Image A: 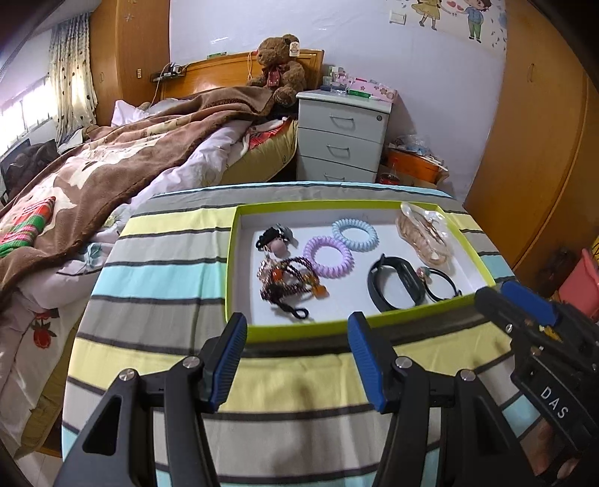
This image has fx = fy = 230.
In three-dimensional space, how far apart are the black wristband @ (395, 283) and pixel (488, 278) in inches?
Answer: 4.8
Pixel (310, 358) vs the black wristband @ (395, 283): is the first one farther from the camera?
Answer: Nope.
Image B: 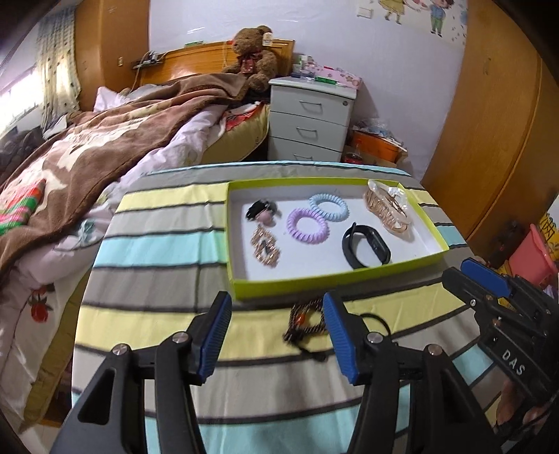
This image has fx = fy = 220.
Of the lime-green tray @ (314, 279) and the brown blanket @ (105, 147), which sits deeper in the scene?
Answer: brown blanket
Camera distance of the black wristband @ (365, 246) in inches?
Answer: 10.1
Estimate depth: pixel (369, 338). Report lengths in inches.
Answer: 2.9
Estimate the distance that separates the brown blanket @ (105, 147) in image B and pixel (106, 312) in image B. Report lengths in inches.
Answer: 26.1
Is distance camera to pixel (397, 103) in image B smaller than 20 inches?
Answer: Nope.
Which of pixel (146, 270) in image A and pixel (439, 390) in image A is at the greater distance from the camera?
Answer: pixel (146, 270) in image A
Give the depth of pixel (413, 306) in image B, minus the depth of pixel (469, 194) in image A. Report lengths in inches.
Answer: -36.1
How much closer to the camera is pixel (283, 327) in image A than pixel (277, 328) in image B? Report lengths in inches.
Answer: 1.1
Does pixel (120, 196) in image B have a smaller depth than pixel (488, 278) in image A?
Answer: Nope.
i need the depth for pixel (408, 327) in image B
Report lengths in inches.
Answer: 7.3
